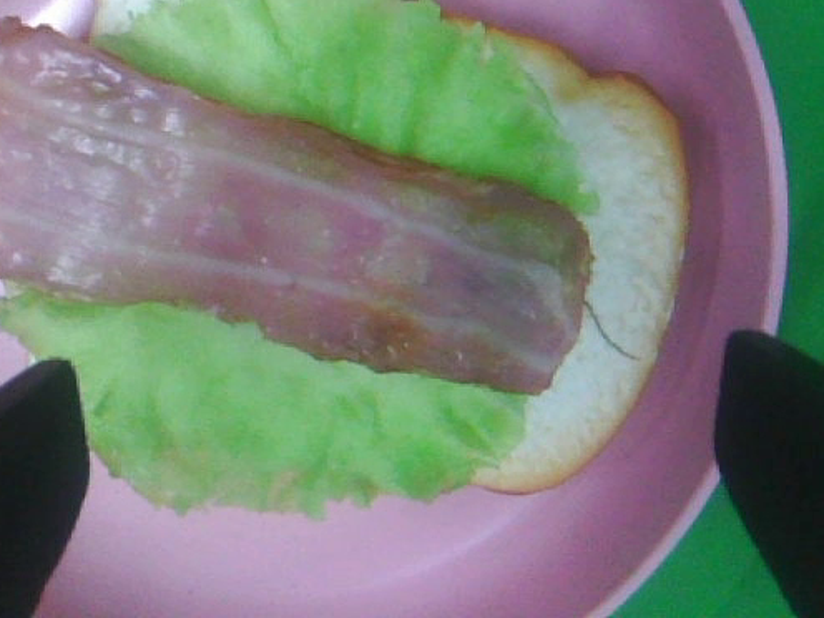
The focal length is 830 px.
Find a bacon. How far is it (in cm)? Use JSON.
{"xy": [75, 176], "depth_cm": 15.7}
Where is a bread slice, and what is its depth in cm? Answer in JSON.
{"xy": [622, 128], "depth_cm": 17.6}
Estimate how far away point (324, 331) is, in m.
0.170
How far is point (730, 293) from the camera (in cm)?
17.9
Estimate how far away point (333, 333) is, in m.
0.170
